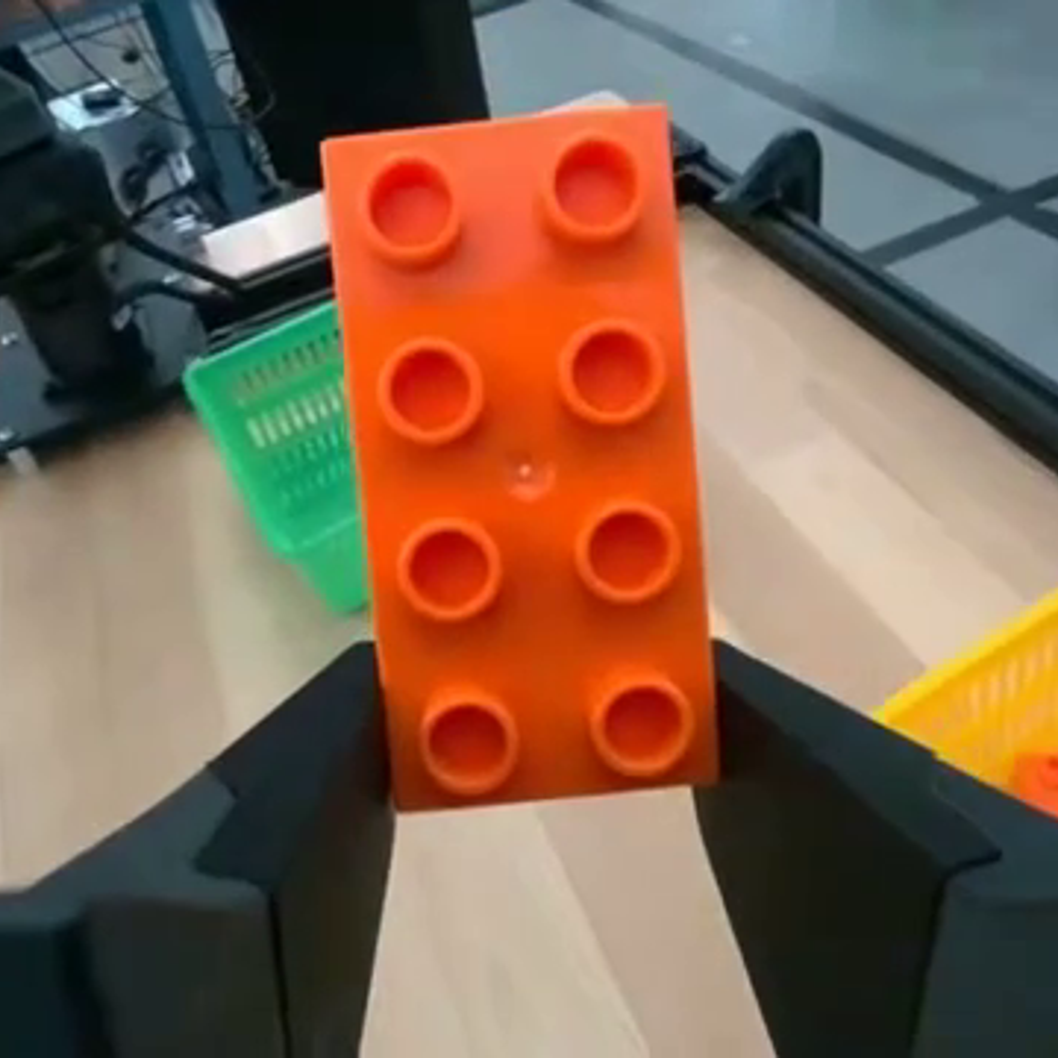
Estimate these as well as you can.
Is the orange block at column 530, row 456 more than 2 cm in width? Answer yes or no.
Yes
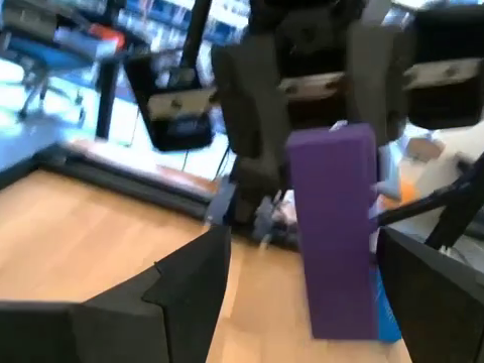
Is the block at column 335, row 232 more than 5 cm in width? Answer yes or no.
No
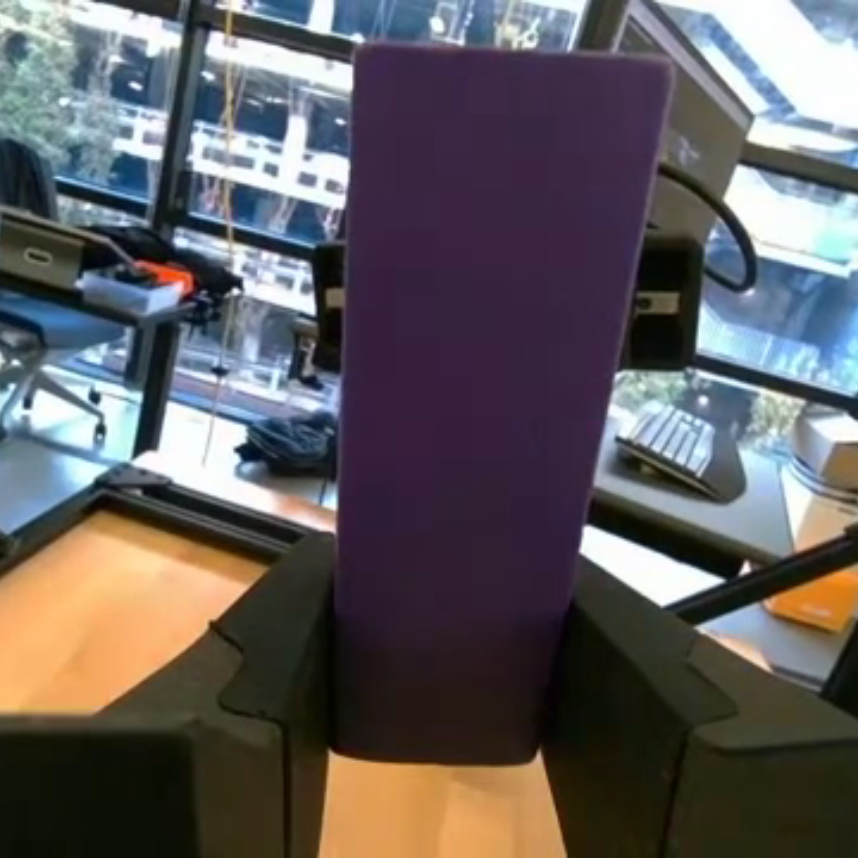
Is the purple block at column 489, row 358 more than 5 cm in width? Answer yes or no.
No
